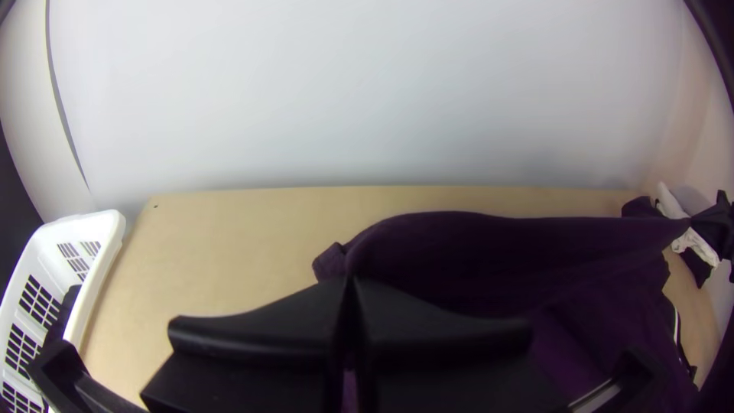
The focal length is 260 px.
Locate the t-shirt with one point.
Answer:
(489, 252)

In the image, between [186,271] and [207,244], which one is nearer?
[186,271]

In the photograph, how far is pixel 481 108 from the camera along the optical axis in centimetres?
36.8

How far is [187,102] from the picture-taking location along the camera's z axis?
1.116 ft

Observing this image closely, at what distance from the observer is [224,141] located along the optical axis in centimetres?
39.0

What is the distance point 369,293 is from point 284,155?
0.375 m

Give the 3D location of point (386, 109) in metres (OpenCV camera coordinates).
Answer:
(0.057, -0.153, 0.372)

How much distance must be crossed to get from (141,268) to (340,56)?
362mm

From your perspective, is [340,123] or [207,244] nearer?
[207,244]

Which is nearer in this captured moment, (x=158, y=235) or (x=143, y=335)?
(x=143, y=335)

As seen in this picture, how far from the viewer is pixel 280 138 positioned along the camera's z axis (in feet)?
1.296

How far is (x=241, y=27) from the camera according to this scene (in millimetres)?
278

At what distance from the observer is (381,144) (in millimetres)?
408

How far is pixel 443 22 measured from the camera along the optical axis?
283 mm

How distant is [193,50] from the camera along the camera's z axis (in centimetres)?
28.7

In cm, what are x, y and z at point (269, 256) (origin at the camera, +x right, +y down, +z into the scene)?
(-7.5, 4.2, 24.0)

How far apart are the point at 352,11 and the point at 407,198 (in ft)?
0.853

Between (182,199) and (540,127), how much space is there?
1.991ft
